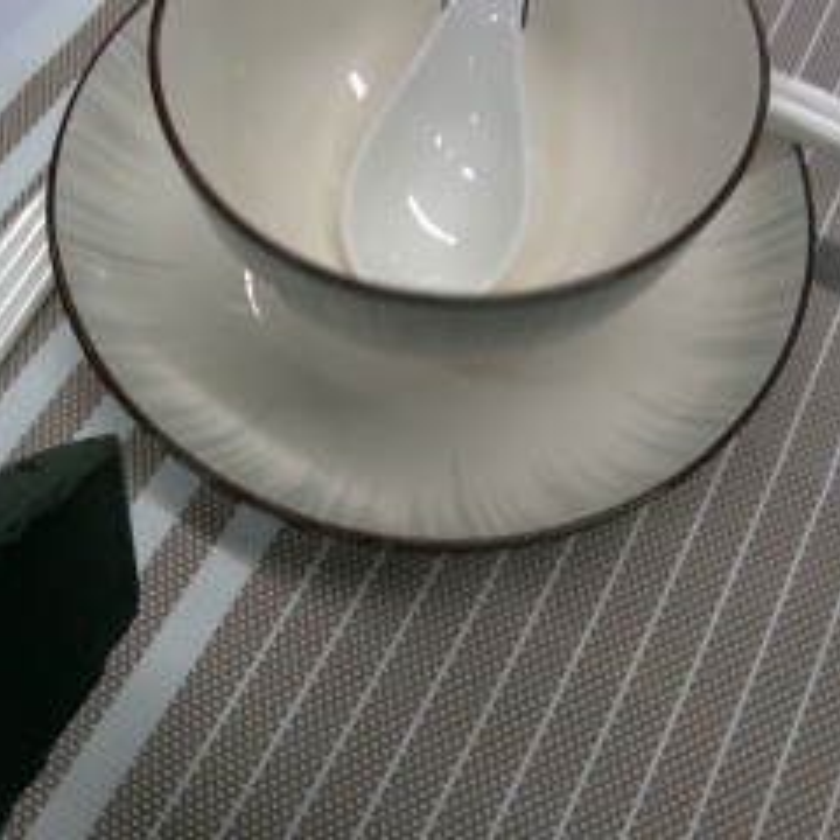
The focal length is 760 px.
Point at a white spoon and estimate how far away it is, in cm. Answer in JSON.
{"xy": [439, 173], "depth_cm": 18.0}
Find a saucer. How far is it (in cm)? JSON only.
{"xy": [421, 456], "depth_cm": 18.1}
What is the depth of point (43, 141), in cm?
21.6
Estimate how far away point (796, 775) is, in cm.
17.1
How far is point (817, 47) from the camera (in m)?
0.238
